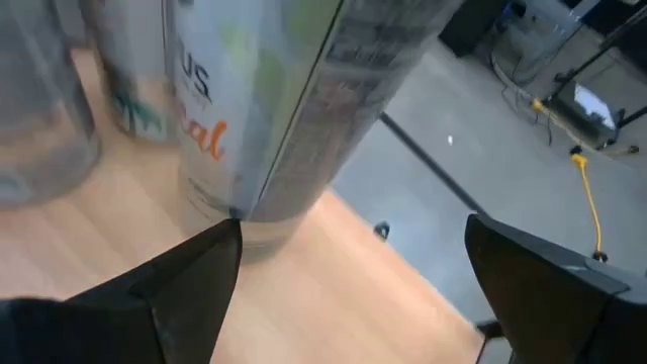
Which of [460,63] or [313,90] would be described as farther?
[460,63]

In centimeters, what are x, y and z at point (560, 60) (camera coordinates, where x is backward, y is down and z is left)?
(-300.9, -112.7, -221.8)

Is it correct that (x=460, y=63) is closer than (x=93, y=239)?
No

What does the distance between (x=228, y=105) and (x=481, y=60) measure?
9.933 ft

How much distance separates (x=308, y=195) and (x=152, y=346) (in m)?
0.062

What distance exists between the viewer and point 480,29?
2.332 metres

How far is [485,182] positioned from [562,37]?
1.484 m

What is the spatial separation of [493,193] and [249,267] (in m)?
2.003

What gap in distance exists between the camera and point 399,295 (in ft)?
0.546

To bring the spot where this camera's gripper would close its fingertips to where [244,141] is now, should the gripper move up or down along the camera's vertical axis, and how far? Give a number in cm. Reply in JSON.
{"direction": "up", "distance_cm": 2.9}

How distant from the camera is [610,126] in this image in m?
2.634

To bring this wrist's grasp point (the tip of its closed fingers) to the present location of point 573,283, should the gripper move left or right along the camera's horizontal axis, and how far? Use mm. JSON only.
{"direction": "right", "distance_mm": 40}

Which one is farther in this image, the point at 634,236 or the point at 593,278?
the point at 634,236

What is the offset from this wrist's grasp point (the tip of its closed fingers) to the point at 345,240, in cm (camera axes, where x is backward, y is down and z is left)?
(-6.4, 1.3, -0.1)

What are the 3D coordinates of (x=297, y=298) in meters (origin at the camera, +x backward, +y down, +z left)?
(-0.147, 0.053, 0.011)

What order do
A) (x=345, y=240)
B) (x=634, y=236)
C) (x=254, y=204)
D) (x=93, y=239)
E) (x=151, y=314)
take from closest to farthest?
(x=151, y=314) → (x=254, y=204) → (x=93, y=239) → (x=345, y=240) → (x=634, y=236)

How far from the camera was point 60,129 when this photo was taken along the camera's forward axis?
0.118m

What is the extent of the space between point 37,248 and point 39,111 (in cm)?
5.3

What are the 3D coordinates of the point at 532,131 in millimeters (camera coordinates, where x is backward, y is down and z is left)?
(-2356, -357, -1525)

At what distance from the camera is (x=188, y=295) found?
7.3 centimetres

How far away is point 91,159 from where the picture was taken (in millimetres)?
143

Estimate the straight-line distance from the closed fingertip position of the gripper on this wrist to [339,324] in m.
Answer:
0.060

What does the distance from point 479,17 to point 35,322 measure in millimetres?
2795

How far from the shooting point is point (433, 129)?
196.2 centimetres

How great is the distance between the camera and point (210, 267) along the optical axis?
8.4 cm

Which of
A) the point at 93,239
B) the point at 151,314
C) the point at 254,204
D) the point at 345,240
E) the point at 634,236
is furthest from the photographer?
the point at 634,236

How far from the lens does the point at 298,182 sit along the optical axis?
10.1 cm
